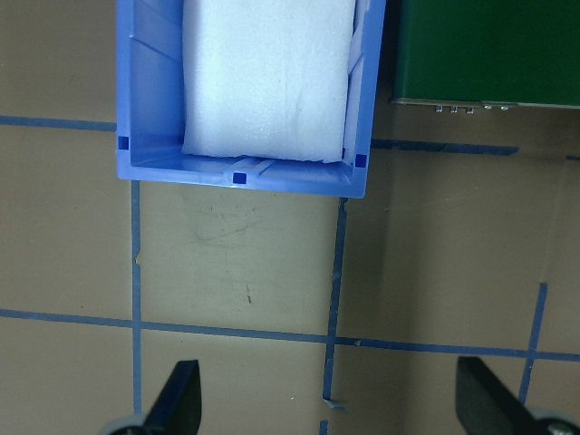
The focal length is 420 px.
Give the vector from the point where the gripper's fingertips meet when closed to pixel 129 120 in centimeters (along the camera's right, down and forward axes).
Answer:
(-14.1, -13.5, 17.2)

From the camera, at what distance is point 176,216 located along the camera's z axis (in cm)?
48.9

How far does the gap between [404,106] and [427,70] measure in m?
0.079

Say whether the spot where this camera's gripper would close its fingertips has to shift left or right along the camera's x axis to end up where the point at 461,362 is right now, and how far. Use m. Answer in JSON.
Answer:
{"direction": "right", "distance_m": 0.045}

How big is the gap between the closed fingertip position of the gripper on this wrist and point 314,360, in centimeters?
37.6

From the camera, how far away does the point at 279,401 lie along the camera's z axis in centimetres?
53.2

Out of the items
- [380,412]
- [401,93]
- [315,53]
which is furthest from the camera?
[380,412]

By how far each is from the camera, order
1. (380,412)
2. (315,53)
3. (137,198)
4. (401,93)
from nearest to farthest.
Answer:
(401,93)
(315,53)
(137,198)
(380,412)

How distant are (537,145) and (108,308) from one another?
1.745 feet

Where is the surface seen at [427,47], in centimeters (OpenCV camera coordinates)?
(11.9, -15.2, 37.2)

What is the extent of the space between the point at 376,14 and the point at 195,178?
0.601ft

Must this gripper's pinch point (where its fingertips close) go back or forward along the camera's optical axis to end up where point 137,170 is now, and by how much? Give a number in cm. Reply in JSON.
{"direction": "forward", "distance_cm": 17.7}

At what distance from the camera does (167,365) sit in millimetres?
529

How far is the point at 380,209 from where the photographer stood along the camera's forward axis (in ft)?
1.565

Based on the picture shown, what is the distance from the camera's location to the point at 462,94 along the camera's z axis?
0.378m

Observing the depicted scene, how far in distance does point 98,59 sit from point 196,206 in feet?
0.625

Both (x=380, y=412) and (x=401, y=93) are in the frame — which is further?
(x=380, y=412)

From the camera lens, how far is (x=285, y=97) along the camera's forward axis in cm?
42.4

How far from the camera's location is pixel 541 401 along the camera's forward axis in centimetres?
51.5

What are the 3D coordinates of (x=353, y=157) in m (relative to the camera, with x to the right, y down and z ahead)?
(0.048, -0.049, 0.331)

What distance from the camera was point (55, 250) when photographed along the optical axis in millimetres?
505

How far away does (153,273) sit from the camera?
0.505 metres

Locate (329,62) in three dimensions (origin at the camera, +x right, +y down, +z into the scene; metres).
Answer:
(0.036, -0.154, 0.415)

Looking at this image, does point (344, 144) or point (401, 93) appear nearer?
point (401, 93)

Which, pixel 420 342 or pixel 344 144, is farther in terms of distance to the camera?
pixel 420 342
